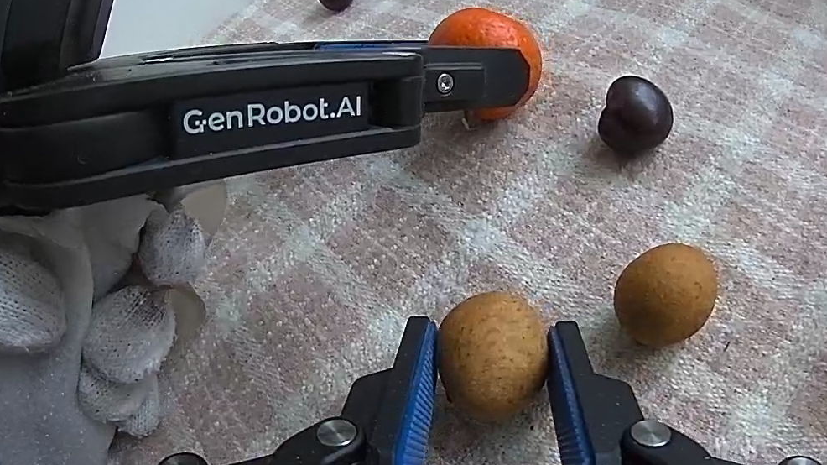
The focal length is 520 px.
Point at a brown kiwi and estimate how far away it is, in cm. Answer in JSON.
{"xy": [492, 352], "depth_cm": 11.0}
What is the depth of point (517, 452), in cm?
11.8
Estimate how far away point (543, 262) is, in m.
0.15
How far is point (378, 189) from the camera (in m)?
0.18
